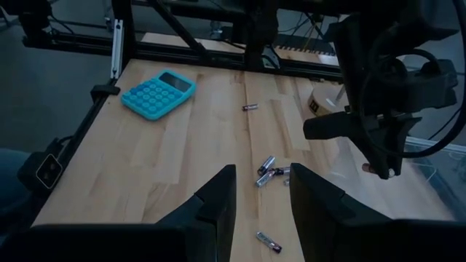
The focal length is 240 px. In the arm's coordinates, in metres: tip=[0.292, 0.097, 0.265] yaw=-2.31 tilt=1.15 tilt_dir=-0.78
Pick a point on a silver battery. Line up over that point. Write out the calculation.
Silver battery: at (263, 237)
Where the gripper would land: below the picture
Gap right in the picture ≈ 0.063 m
Gap up in the picture ≈ 0.083 m
Picture right, in the arm's axes = (cos(yaw), sin(yaw)) = (cos(-2.31), sin(-2.31)) = (-0.674, -0.739)
Picture up, in the arm's axes = (-sin(yaw), cos(yaw)) = (0.739, -0.674)
Move = gap right × picture right + gap up × picture up = 0.063 × (-0.674, -0.739) + 0.083 × (0.739, -0.674) = (0.019, -0.102) m
New position = tip + move = (0.292, 0.097) + (0.019, -0.102) = (0.311, -0.005) m
Distance to move = √(0.019² + (-0.102)²) = 0.104 m
Already lined up (within 0.02 m)? 0.104 ≥ 0.02, so no
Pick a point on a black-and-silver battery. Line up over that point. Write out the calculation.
Black-and-silver battery: at (269, 162)
Where the gripper would land: below the picture
Gap right in the picture ≈ 0.086 m
Gap up in the picture ≈ 0.228 m
Picture right, in the arm's axes = (cos(yaw), sin(yaw)) = (cos(-2.31), sin(-2.31)) = (-0.674, -0.739)
Picture up, in the arm's axes = (-sin(yaw), cos(yaw)) = (0.739, -0.674)
Move = gap right × picture right + gap up × picture up = 0.086 × (-0.674, -0.739) + 0.228 × (0.739, -0.674) = (0.111, -0.217) m
New position = tip + move = (0.292, 0.097) + (0.111, -0.217) = (0.403, -0.120) m
Distance to move = √(0.111² + (-0.217)²) = 0.244 m
Already lined up (within 0.02 m)? 0.244 ≥ 0.02, so no
